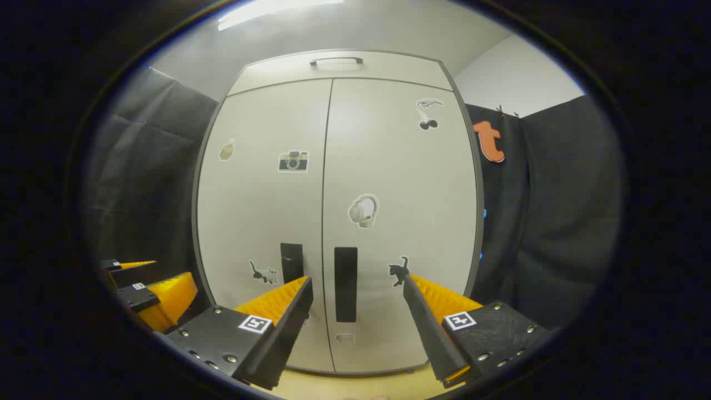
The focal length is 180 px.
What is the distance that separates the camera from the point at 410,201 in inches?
10.13

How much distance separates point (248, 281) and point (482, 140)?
1198 mm

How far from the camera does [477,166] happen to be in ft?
0.858

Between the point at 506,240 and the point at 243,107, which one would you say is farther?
the point at 506,240

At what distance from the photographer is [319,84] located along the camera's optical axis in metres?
0.270

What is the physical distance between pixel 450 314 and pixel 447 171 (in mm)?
248

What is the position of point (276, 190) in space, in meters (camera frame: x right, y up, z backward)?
(-0.122, 0.024, -0.252)

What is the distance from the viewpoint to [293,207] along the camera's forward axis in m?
0.252

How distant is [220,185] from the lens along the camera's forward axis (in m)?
0.247

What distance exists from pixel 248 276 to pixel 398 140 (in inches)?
14.21

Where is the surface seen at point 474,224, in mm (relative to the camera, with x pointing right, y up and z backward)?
(202, -39, -257)

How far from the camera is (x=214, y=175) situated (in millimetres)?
247

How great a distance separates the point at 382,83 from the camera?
0.274 meters

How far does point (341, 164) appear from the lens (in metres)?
0.259

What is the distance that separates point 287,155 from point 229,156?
124 millimetres

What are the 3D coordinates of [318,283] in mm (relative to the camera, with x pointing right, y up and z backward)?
(-60, -139, -248)

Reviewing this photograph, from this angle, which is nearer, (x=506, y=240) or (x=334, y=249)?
(x=334, y=249)

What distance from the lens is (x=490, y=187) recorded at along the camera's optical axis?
2.507 ft

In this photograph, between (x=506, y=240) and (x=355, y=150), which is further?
(x=506, y=240)

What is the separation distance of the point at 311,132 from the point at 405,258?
0.875 ft

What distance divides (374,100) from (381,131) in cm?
7.9
